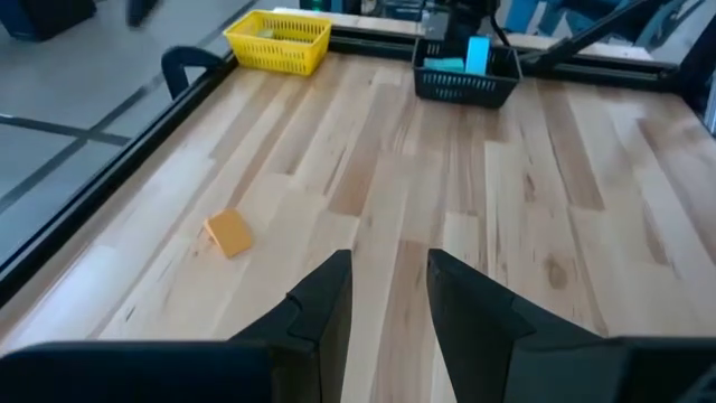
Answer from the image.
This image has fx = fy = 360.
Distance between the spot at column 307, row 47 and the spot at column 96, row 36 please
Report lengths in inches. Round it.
119
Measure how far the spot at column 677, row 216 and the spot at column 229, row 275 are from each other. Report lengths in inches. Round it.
19
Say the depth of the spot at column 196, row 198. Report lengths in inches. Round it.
15
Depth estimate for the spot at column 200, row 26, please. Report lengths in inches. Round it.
112
